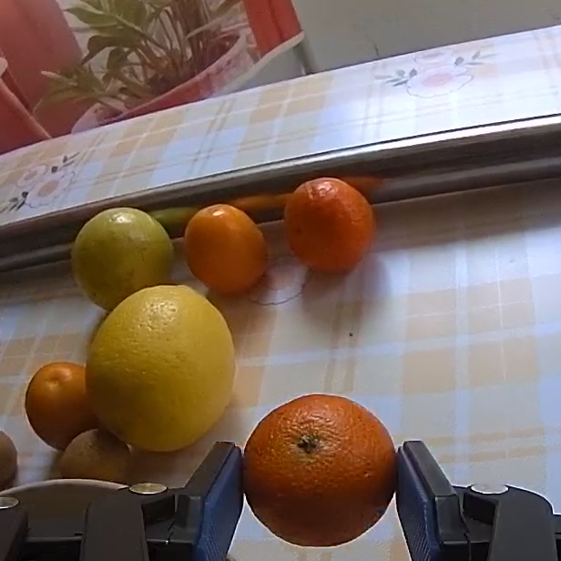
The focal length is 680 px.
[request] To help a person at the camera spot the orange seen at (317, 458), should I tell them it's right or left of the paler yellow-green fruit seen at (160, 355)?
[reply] right
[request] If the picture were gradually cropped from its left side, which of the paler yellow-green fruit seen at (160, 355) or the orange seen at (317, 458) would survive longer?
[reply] the orange
